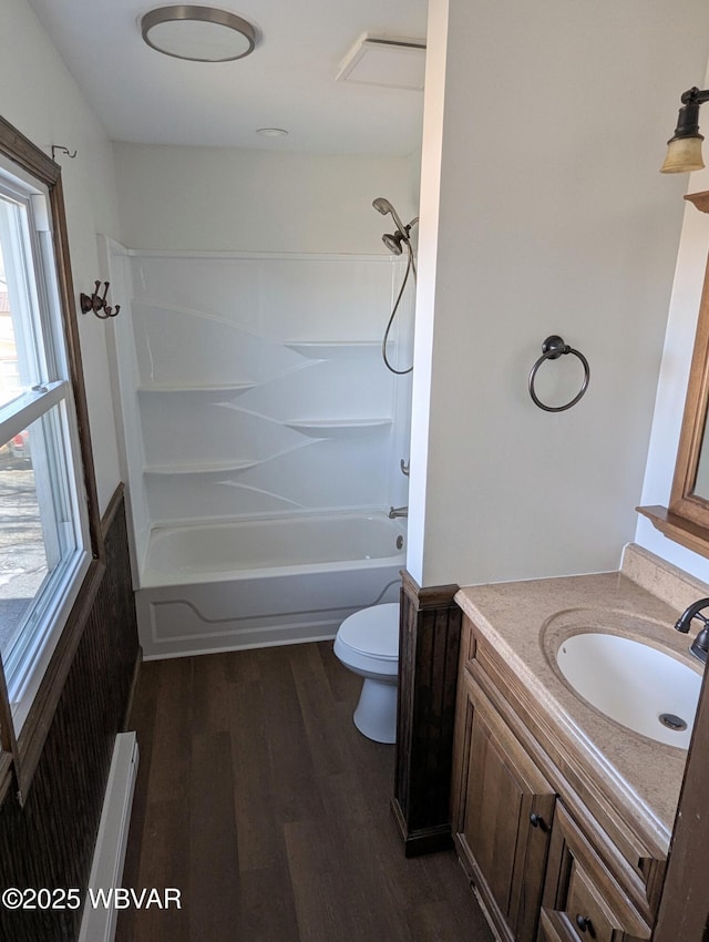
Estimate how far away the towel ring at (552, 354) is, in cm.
161.8
